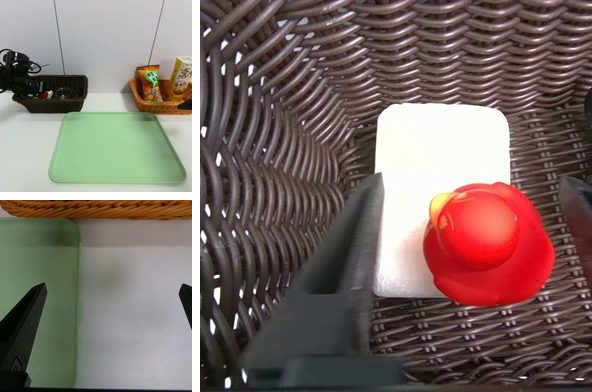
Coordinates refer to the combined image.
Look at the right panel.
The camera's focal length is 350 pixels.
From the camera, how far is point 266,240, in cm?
The distance from the camera to point 266,240 is 12.6 cm.
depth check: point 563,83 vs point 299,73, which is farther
As for point 563,83 and point 299,73, the farther away is point 563,83.
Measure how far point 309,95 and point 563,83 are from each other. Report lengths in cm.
As the crow flies, point 309,95 to point 563,83 is 12.4 cm.
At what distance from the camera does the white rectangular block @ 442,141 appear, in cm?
Relative to the camera, the white rectangular block @ 442,141 sits at a depth of 15.5 cm.
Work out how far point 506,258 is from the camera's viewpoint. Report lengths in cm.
Point 506,258 has a depth from the camera of 10.7 cm.
